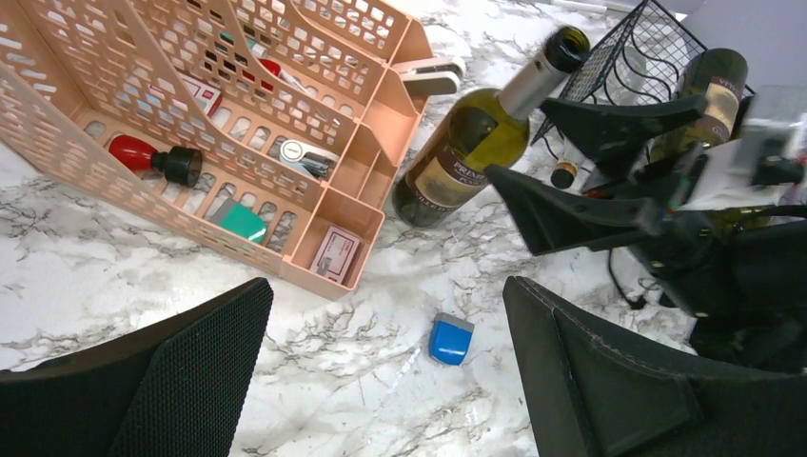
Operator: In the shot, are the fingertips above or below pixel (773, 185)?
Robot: Below
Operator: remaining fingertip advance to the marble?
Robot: ~2.7 in
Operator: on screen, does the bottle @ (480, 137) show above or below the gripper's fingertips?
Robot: Above
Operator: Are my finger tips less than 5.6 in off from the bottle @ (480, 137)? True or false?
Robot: False
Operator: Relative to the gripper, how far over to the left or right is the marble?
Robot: Left: 2.0 in
